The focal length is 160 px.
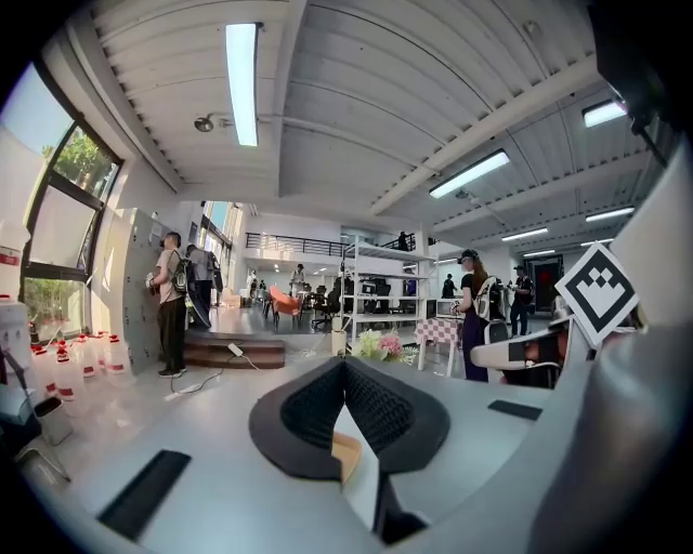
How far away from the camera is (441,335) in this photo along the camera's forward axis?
1660 mm

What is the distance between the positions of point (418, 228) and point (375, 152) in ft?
7.905

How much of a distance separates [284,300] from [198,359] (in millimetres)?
1899

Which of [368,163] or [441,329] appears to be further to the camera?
[368,163]

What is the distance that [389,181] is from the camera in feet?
7.720

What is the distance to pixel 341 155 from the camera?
185.6 cm

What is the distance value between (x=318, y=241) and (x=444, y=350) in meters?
4.792

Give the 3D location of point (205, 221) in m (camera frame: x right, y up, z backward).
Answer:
(-3.747, 1.601, -3.565)

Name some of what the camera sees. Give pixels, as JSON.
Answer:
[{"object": "container", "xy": [344, 456]}]

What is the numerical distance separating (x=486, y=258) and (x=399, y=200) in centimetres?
393.1

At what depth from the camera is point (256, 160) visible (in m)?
1.871

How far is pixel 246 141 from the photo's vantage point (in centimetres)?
118.7

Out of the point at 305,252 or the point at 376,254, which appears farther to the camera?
the point at 305,252

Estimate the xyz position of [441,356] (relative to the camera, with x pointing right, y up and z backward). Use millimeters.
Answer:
(1741, -1355, -2434)

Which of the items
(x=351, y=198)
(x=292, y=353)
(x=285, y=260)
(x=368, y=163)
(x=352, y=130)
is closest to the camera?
(x=352, y=130)

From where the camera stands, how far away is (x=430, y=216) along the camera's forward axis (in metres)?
3.388

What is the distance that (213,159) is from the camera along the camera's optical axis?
5.514 feet

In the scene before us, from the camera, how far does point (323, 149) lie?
1.760 m
